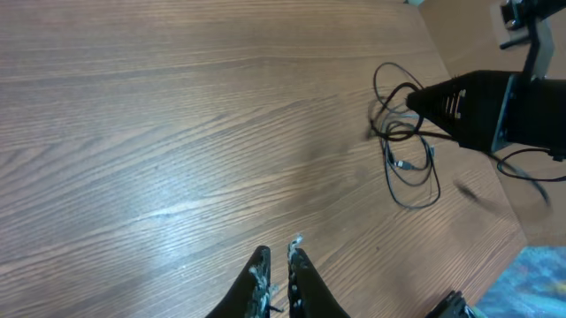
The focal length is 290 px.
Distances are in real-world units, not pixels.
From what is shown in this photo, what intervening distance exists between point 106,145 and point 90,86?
89 mm

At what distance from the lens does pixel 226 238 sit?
42.5 centimetres

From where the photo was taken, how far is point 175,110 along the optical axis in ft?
1.46

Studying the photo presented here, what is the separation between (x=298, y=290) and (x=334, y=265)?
46.7cm

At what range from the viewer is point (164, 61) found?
45.8 cm

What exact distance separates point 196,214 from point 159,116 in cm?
15.7

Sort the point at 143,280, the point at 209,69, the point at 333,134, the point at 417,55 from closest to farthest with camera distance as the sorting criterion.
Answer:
the point at 143,280 < the point at 209,69 < the point at 333,134 < the point at 417,55

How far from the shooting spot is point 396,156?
66.0 cm

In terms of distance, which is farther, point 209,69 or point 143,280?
point 209,69

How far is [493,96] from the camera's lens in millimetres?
238

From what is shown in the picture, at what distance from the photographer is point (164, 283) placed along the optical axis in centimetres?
37.0

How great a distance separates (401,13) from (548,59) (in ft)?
2.40

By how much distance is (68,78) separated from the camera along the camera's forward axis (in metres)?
0.39

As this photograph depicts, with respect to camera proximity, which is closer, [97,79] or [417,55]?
[97,79]

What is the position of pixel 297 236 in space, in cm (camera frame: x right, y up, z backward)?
(2.3, -12.9, -48.2)

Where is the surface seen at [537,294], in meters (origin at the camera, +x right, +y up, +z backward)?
(0.777, -0.415, -0.874)

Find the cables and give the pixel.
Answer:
(407, 151)

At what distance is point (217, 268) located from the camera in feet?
1.33
